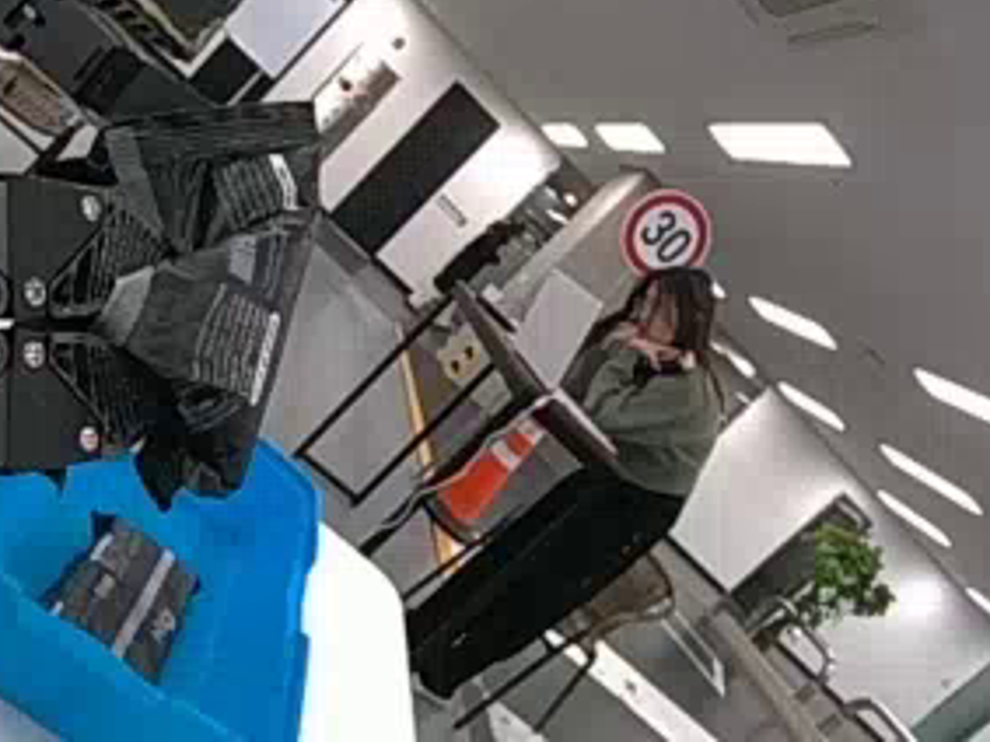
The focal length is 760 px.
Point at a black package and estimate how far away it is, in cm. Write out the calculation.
Location: (124, 593)
Edges: (81, 561), (179, 629)
Span in pixels = sqrt((179 - 81)^2 + (629 - 561)^2) = 119 px
Real span: about 7.4 cm
Distance from the camera = focal length * real span / span in pixels = 760 * 7.4 / 119 = 47.3 cm
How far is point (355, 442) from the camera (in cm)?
386.5
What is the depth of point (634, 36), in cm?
432.7
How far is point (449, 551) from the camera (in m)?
3.576
